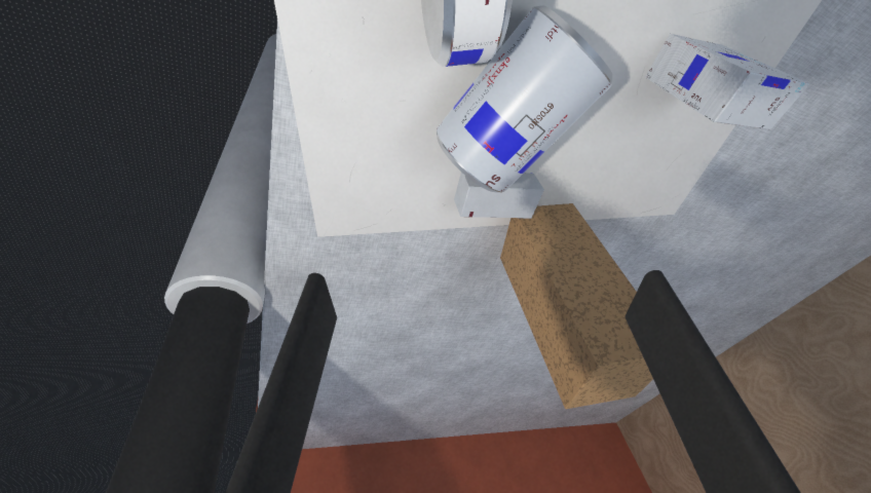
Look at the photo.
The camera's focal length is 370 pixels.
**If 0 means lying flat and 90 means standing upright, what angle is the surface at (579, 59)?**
21°

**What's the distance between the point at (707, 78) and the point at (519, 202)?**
164 mm

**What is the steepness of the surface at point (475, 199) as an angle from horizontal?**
0°

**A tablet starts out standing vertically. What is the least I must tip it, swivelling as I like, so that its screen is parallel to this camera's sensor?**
44°

